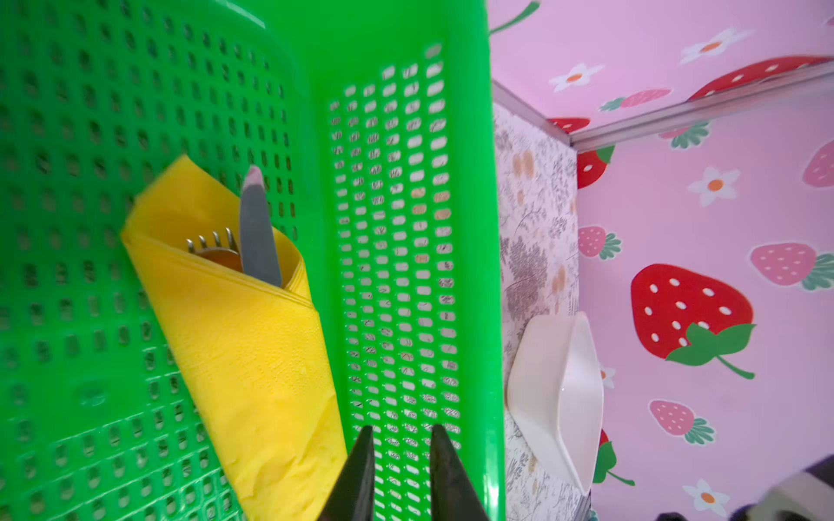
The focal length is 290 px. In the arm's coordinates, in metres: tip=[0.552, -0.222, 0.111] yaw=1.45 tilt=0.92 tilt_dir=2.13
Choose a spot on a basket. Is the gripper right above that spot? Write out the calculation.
Basket: at (397, 225)
Going straight down, the gripper lands at: (303, 393)
Error right in the image ≈ 0.029 m
Error up in the image ≈ 0.075 m
Image right, in the arm's axes = (cos(yaw), sin(yaw)) = (cos(1.45), sin(1.45)) = (0.121, 0.993)
Image up, in the arm's axes = (-sin(yaw), cos(yaw)) = (-0.993, 0.121)
Move = error right × image right + error up × image up = 0.029 × (0.121, 0.993) + 0.075 × (-0.993, 0.121) = (-0.071, 0.038) m
Goal = tip + move = (0.552, -0.222) + (-0.071, 0.038) = (0.481, -0.184) m
Length of the move = √((-0.071)² + 0.038²) = 0.081 m
Lined up (within 0.02 m)? 0.081 ≥ 0.02, so no
